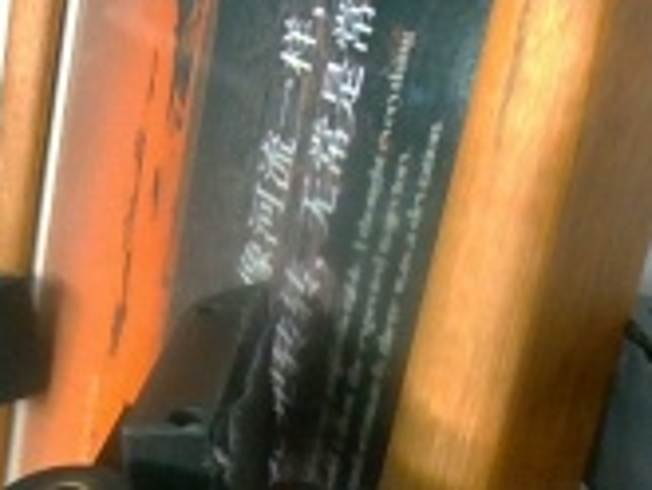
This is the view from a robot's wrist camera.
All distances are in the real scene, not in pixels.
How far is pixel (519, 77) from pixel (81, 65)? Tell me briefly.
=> From pixel (519, 77) to pixel (81, 65) it is 115 millimetres.
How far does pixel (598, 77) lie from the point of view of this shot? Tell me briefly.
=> The distance between the lens and pixel (598, 77) is 70 millimetres.
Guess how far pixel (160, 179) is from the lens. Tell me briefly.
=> Pixel (160, 179) lies at roughly 135 millimetres from the camera.
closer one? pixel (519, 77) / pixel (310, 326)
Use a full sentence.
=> Weighing pixel (519, 77) against pixel (310, 326) for camera distance, the nearer is pixel (519, 77).
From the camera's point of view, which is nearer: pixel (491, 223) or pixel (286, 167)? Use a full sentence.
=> Looking at pixel (491, 223) and pixel (286, 167), what sits nearer the lens is pixel (491, 223).
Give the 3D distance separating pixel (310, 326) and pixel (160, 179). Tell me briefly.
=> The straight-line distance between pixel (310, 326) and pixel (160, 179) is 50 millimetres.
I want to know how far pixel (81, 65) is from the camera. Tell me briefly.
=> Pixel (81, 65) has a depth from the camera of 167 millimetres.
